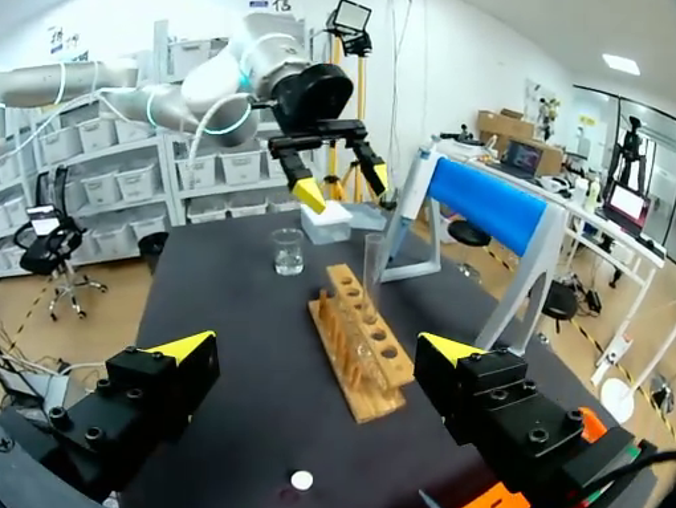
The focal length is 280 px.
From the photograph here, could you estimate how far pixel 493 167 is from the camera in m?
1.822

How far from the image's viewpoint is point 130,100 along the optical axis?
383 mm

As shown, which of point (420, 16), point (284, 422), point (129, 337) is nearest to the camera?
point (284, 422)

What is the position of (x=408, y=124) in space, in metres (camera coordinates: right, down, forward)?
(0.753, -1.328, 2.612)

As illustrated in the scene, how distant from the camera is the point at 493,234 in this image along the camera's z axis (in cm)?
32.2

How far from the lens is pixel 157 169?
163.0cm

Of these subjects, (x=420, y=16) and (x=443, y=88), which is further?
(x=443, y=88)

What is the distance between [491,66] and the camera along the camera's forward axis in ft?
8.460

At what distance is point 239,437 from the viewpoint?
279 mm

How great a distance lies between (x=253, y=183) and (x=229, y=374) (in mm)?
1732

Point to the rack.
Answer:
(365, 353)

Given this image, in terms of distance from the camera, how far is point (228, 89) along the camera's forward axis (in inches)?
13.61

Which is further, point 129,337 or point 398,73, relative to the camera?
point 398,73

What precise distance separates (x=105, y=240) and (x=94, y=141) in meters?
0.762

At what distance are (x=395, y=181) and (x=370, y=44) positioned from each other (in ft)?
4.913

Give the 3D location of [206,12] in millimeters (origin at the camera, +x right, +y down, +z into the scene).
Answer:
(-1049, -1975, 1454)

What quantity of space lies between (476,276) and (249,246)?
1.767m

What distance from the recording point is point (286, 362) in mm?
392
